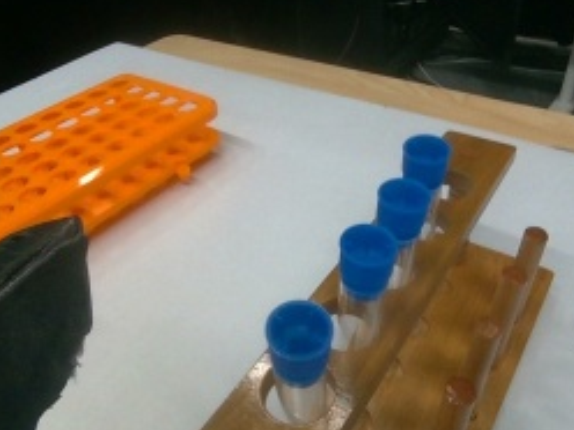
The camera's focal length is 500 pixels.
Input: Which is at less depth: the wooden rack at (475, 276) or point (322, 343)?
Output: point (322, 343)
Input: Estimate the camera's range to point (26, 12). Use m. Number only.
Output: 1.192
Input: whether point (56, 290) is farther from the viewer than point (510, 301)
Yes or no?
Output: no
